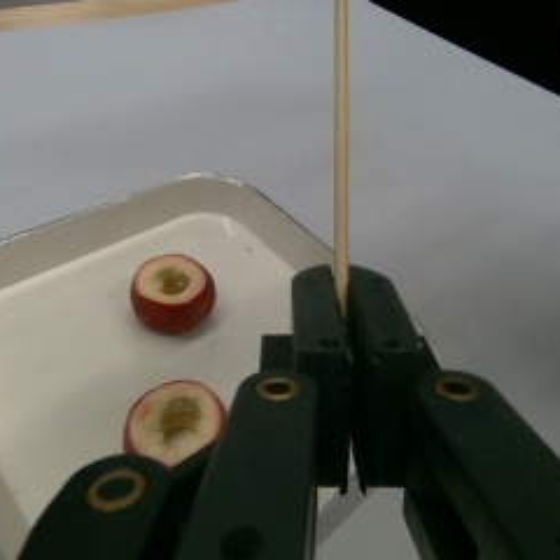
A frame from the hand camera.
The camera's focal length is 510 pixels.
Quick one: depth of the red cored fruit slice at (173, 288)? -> approximately 7.6 inches
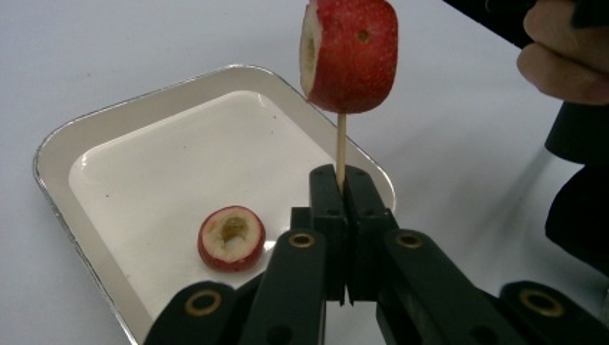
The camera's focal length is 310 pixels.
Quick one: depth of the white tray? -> approximately 7.7 inches
